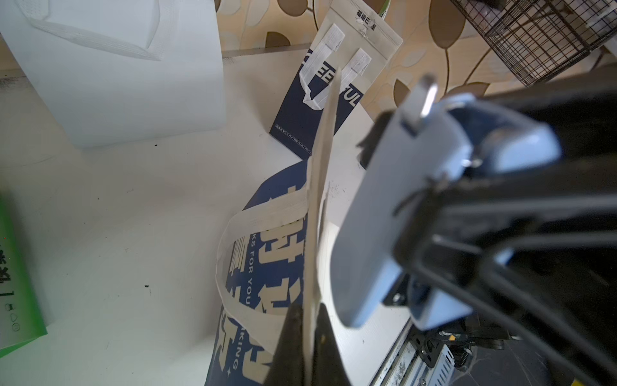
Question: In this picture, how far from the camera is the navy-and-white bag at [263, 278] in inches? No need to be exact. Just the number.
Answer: 7

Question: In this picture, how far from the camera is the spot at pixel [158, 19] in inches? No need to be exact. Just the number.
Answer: 11

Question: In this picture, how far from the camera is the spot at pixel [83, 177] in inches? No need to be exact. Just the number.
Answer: 12

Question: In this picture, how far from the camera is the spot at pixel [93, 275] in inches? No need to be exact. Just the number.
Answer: 11

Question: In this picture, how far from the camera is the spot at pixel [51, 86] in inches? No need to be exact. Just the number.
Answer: 10

